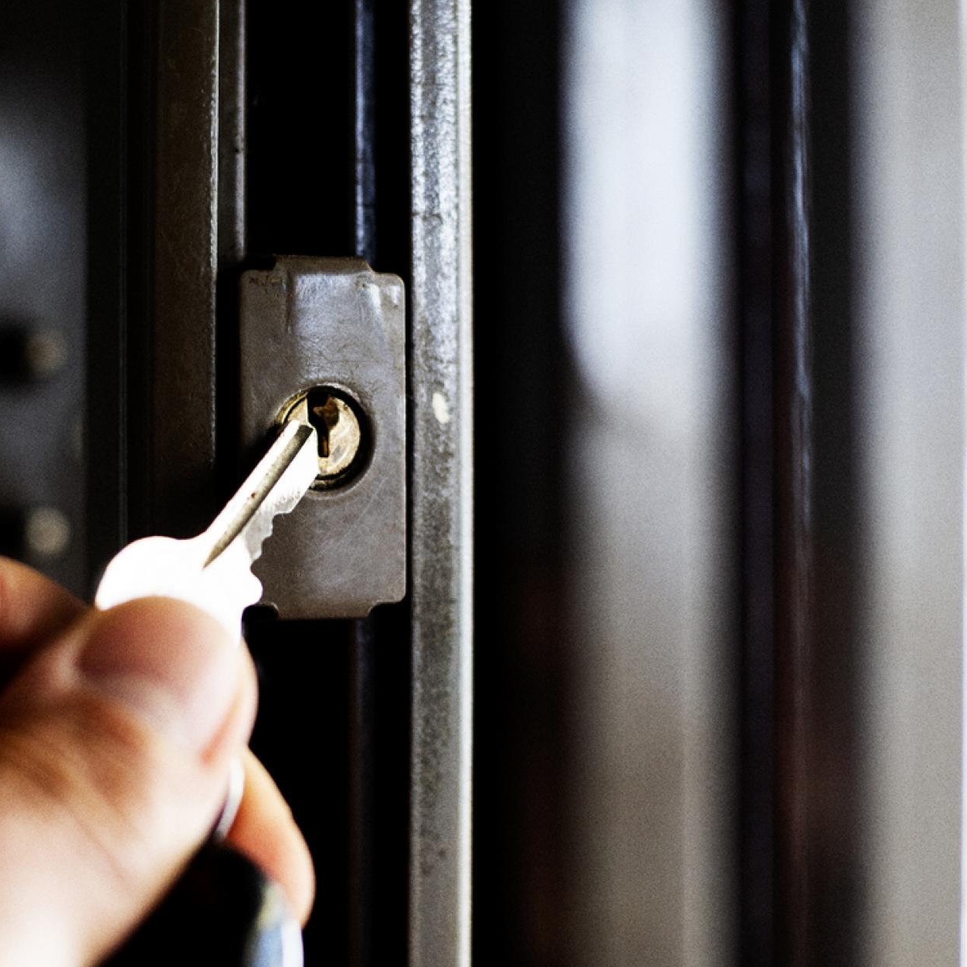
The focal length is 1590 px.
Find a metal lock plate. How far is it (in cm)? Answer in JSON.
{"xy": [364, 392], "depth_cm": 26.9}
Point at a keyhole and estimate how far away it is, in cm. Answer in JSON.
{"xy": [332, 432], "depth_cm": 26.9}
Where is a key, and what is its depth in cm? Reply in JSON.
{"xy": [221, 542], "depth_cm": 25.4}
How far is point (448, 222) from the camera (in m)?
0.28
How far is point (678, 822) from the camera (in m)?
0.31
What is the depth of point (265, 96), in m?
0.28
